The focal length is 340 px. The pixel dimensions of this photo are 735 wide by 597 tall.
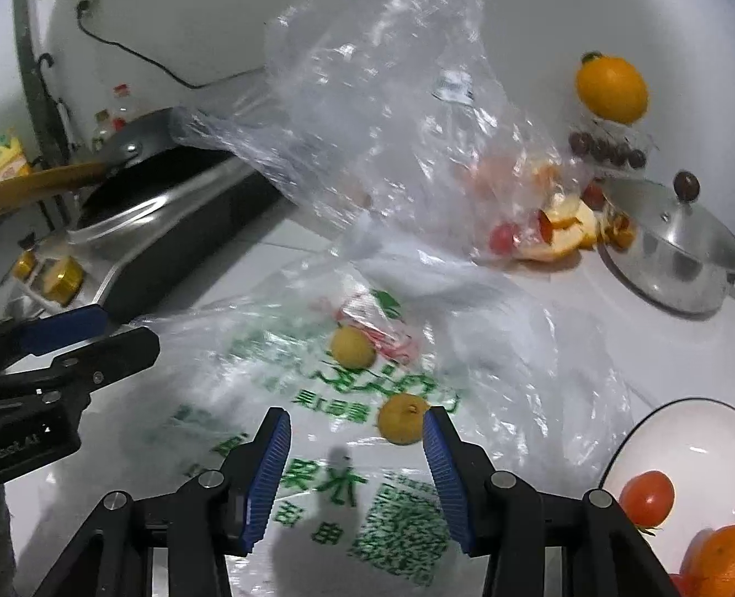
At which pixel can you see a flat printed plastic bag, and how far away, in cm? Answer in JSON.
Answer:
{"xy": [339, 494], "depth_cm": 14.5}

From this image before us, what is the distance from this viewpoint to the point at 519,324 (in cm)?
19.7

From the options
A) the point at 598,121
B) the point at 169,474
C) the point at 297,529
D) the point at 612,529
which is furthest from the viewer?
the point at 598,121

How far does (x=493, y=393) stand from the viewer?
0.170 meters

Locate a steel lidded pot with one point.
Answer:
(670, 251)

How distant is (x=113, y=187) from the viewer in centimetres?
32.2

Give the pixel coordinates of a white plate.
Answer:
(703, 433)

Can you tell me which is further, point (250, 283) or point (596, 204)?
point (596, 204)

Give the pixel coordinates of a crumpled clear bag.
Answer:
(389, 119)

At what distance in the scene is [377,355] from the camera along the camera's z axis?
0.692 feet

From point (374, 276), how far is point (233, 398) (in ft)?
0.380

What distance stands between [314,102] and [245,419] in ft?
0.732

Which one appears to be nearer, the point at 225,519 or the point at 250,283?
the point at 225,519

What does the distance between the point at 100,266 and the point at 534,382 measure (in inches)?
12.56

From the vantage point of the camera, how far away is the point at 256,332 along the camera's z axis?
0.222m

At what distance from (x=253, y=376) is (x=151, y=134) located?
0.373 m

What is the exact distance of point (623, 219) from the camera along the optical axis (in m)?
0.219

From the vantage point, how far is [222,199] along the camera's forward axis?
1.002 ft

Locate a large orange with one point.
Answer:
(612, 89)

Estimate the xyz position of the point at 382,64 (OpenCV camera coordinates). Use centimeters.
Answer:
(1.3, -17.4, 21.0)

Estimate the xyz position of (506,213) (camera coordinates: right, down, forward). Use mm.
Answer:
(111, -69, 253)

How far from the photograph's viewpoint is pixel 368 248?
19.8cm
